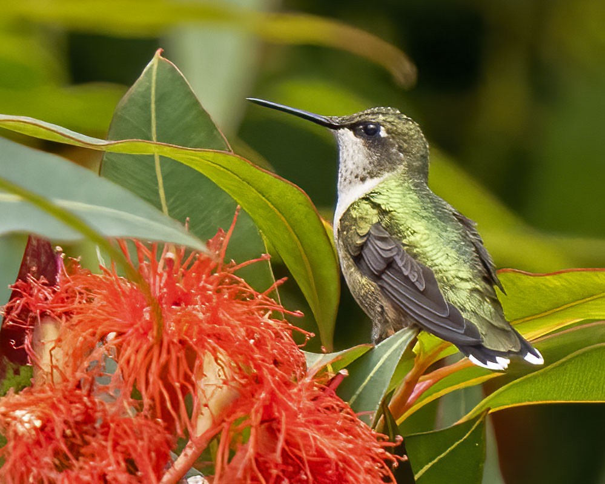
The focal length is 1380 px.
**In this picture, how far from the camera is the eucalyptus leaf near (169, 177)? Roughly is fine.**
27 cm

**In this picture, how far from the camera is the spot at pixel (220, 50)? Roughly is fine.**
41 cm

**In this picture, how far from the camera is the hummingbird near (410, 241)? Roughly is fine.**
32 cm

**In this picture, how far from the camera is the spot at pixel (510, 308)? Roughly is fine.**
28 cm

